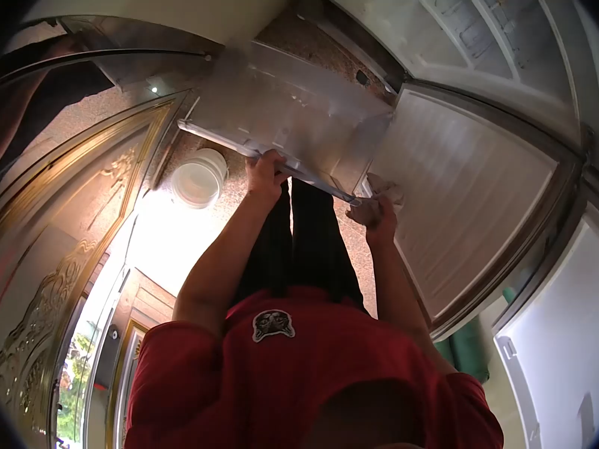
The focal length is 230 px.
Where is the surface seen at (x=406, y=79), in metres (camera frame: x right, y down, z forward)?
(0.408, -0.569, 0.698)

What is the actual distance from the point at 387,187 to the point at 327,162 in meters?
0.206

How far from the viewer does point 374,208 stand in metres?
0.499

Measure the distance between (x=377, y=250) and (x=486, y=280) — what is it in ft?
0.814

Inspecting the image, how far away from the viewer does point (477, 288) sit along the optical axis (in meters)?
0.327

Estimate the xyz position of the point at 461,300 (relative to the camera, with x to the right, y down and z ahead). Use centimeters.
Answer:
(31.8, 15.0, 35.4)

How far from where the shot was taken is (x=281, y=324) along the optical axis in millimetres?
192

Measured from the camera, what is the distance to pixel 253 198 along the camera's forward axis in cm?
36.7

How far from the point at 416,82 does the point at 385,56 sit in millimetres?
203

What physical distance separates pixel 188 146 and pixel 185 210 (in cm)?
39.6

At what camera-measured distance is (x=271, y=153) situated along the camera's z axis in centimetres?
39.9

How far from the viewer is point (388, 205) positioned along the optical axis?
0.492 metres

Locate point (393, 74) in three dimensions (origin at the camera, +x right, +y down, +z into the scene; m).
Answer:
(0.370, -0.604, 0.723)

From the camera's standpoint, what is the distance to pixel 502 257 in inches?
11.31

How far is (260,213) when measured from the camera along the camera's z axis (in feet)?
1.226

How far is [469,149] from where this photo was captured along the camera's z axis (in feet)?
1.268
